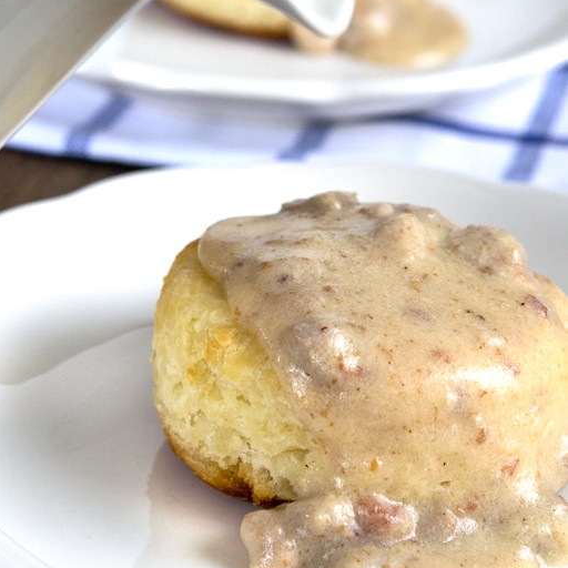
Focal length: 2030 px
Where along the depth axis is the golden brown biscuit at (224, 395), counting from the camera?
33.7 cm

